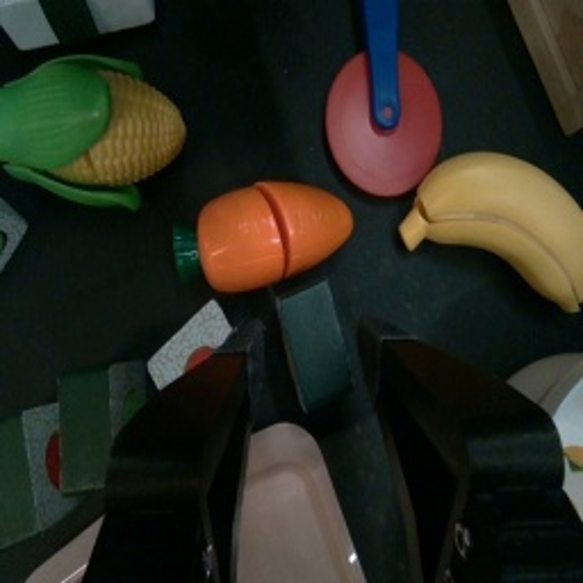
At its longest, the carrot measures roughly 6.8 cm.
